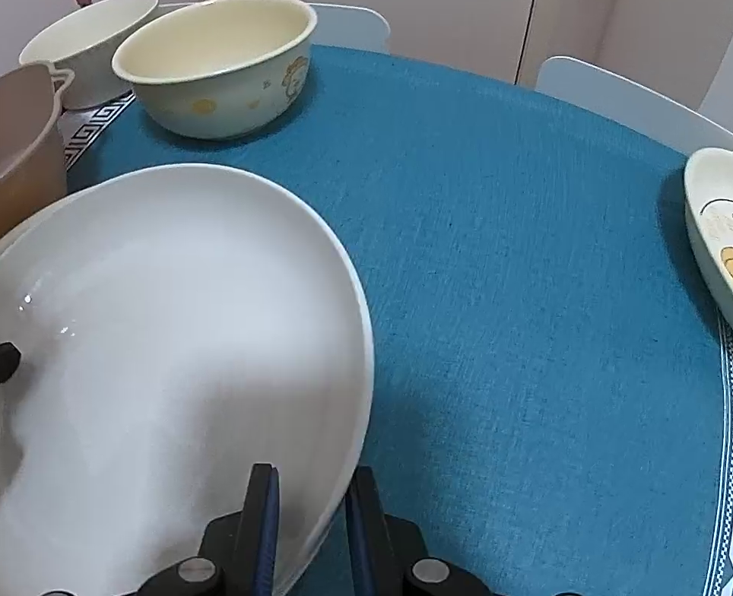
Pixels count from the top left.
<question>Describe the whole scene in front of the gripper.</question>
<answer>A table covered with a blue cloth holds several bowls and dishes, with a big white one in the foreground at the left. The dark jaws of a gripper reach in from the bottom, on either side of the white dish's rim. Pale chair backs and light-coloured panels are visible behind the table.</answer>
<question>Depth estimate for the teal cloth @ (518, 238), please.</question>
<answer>24.8 cm</answer>
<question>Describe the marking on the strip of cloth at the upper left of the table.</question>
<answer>It has a black and white angular, maze-like key pattern.</answer>
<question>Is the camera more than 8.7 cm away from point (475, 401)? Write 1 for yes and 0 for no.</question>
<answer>1</answer>
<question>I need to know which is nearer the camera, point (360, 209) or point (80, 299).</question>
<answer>Point (80, 299)</answer>
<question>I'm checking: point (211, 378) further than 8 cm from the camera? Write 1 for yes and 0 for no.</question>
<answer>1</answer>
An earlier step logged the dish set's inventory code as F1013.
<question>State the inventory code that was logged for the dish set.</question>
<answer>The logged inventory code was F1013.</answer>
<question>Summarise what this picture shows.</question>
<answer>A gripper is positioned at the rim of a white dish on a table set with other bowls.</answer>
